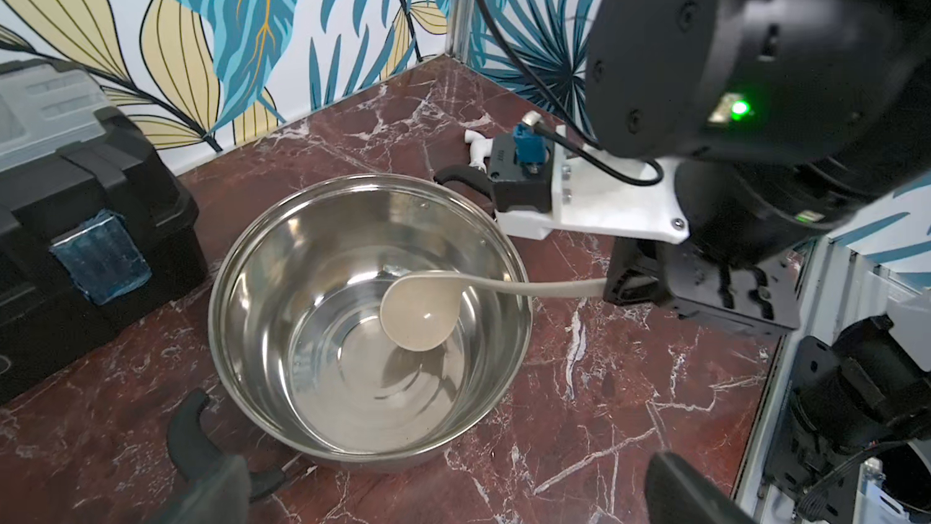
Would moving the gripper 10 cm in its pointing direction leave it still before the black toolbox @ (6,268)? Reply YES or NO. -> YES
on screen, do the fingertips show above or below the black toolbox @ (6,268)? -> below
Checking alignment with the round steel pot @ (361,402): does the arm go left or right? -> left
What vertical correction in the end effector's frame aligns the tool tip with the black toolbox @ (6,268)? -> down by 7.0 cm
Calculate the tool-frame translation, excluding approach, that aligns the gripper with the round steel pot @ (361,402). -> left by 8.1 cm, then down by 23.0 cm
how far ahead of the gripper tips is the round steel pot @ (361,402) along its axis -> 22.8 cm
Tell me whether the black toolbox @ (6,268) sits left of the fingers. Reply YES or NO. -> YES
